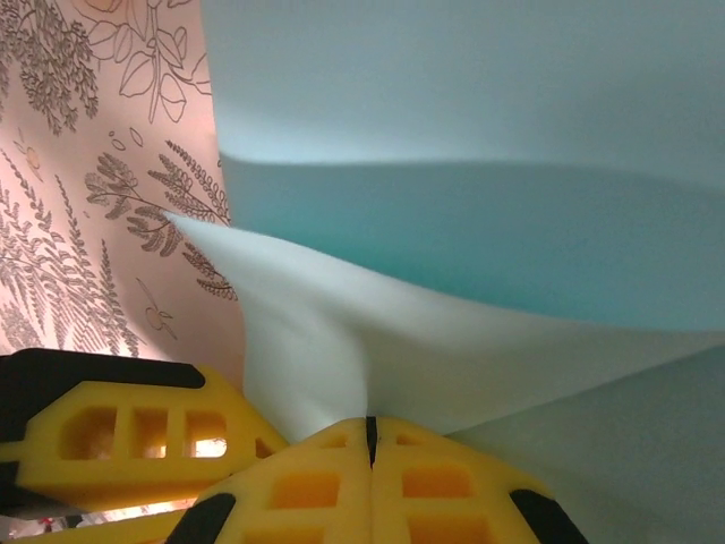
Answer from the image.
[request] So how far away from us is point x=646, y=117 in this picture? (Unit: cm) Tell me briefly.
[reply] From where the picture was taken, point x=646, y=117 is about 4.9 cm away.
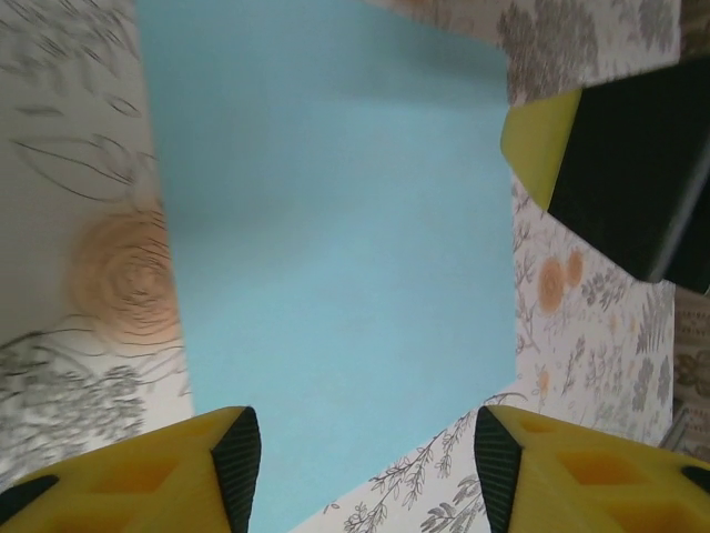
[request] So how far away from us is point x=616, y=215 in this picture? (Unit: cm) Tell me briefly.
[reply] From where the picture was taken, point x=616, y=215 is about 11.8 cm away.
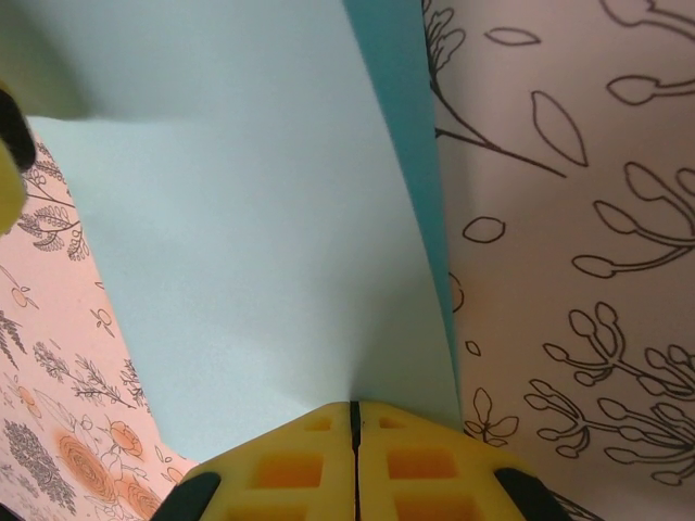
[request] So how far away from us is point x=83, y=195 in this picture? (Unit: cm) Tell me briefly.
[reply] From where the picture was taken, point x=83, y=195 is about 10.9 cm away.
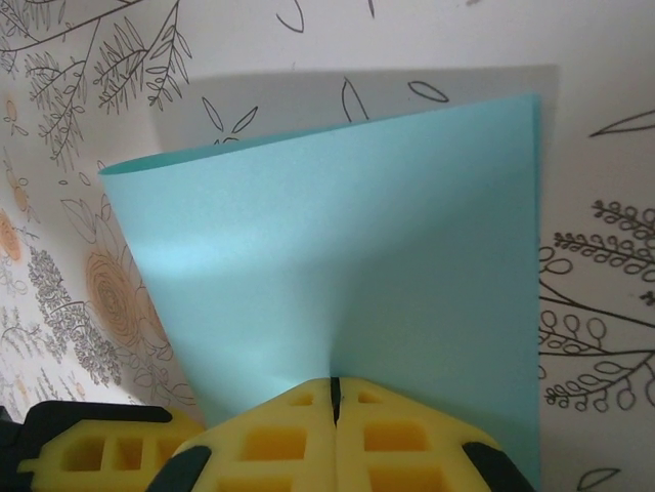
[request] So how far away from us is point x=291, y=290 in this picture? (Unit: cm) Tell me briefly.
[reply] From where the picture was taken, point x=291, y=290 is about 9.0 cm away.
